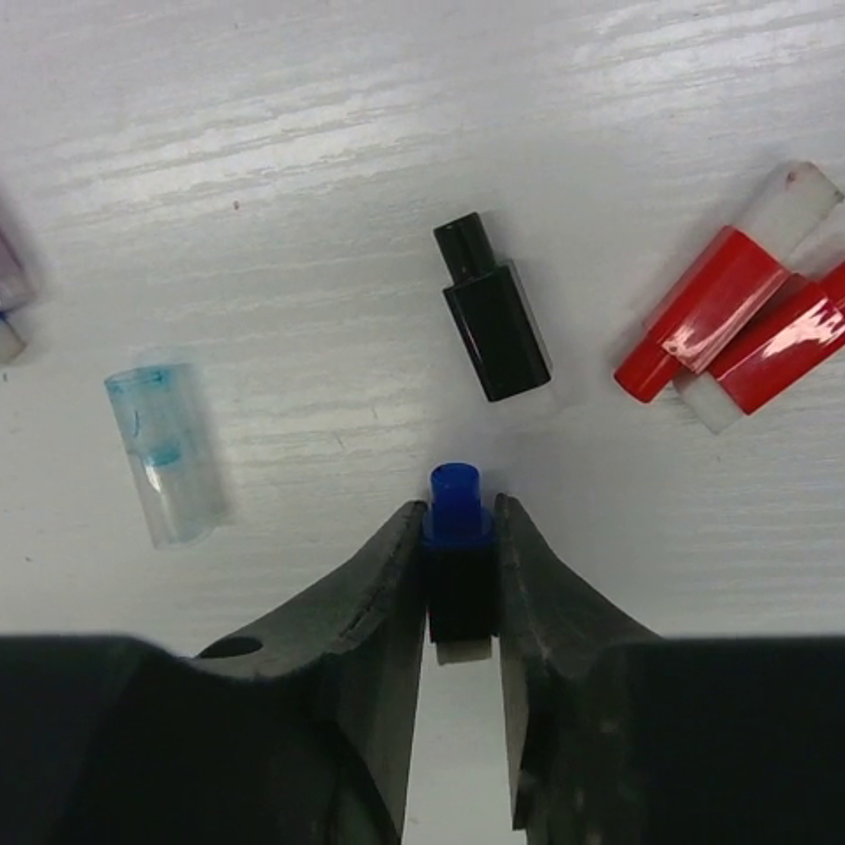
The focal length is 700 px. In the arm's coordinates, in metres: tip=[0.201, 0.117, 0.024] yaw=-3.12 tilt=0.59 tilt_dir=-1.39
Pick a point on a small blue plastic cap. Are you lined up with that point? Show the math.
Small blue plastic cap: at (456, 523)
Spot straight below the gripper: (461, 517)
Gap right in the picture ≈ 0.001 m
Gap up in the picture ≈ 0.004 m
Picture right, in the arm's axes = (cos(yaw), sin(yaw)) = (cos(-3.12), sin(-3.12)) = (-1.000, -0.022)
Picture up, in the arm's axes = (-sin(yaw), cos(yaw)) = (0.022, -1.000)
Move = gap right × picture right + gap up × picture up = 0.001 × (-1.000, -0.022) + 0.004 × (0.022, -1.000) = (-0.001, -0.004) m
New position = tip + move = (0.201, 0.117) + (-0.001, -0.004) = (0.200, 0.113) m
Distance to move = √((-0.001)² + (-0.004)²) = 0.004 m
Lined up (within 0.02 m)? 0.004 < 0.02, so yes
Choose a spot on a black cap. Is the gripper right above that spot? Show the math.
Black cap: at (484, 298)
Spot straight below the gripper: (461, 517)
Gap right in the picture ≈ 0.007 m
Gap up in the picture ≈ 0.048 m
Picture right, in the arm's axes = (cos(yaw), sin(yaw)) = (cos(-3.12), sin(-3.12)) = (-1.000, -0.022)
Picture up, in the arm's axes = (-sin(yaw), cos(yaw)) = (0.022, -1.000)
Move = gap right × picture right + gap up × picture up = 0.007 × (-1.000, -0.022) + 0.048 × (0.022, -1.000) = (-0.006, -0.048) m
New position = tip + move = (0.201, 0.117) + (-0.006, -0.048) = (0.195, 0.069) m
Distance to move = √((-0.006)² + (-0.048)²) = 0.048 m
Lined up (within 0.02 m)? 0.048 ≥ 0.02, so no
